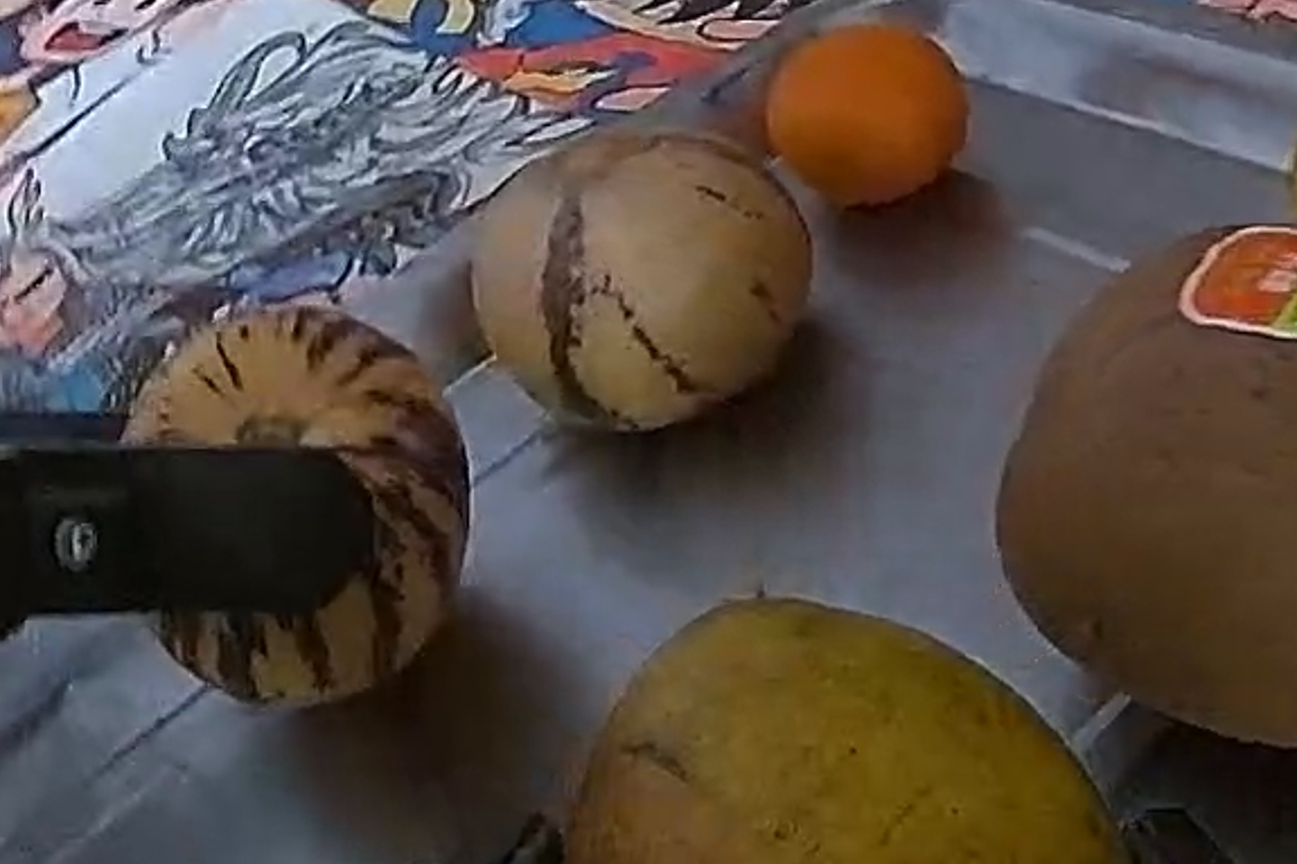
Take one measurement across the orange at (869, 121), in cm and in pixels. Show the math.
True size ≈ 3.1 cm
Endpoints: (846, 27), (889, 203)
Size in pixels = sqrt((889 - 846)^2 + (203 - 27)^2) = 181 px
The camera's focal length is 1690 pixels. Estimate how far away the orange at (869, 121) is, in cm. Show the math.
Depth = focal length * true size / size in pixels = 1690 * 3.1 / 181 = 28.9 cm
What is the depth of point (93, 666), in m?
0.250
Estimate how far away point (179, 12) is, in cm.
44.4
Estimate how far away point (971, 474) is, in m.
0.232
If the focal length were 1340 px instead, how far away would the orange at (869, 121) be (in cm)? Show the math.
Depth = focal length * true size / size in pixels = 1340 * 3.1 / 181 = 23.0 cm
